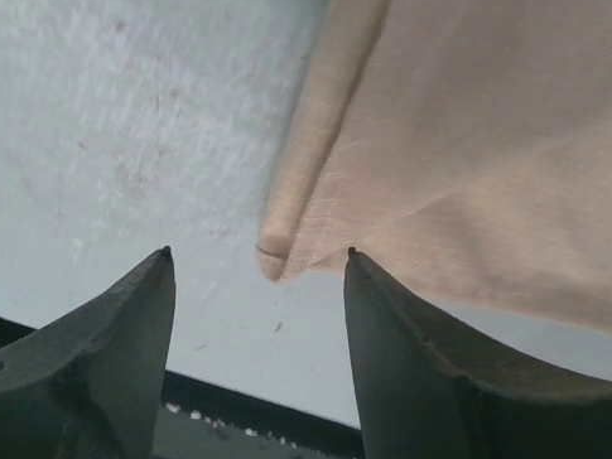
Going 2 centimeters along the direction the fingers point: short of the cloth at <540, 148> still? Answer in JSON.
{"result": true}
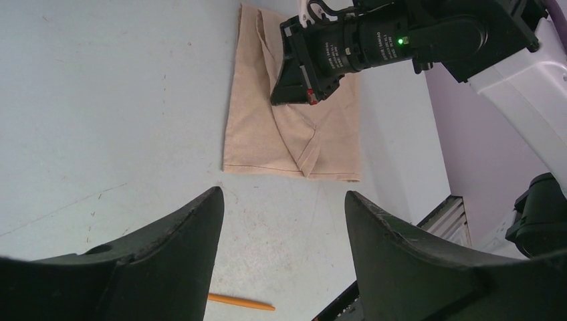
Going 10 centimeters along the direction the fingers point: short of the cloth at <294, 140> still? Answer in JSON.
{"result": true}
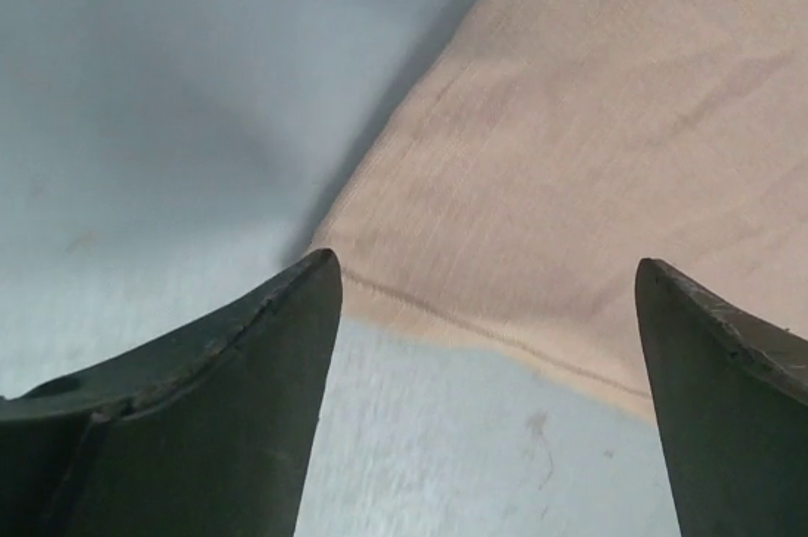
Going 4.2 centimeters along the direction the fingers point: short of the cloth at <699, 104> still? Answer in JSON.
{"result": true}
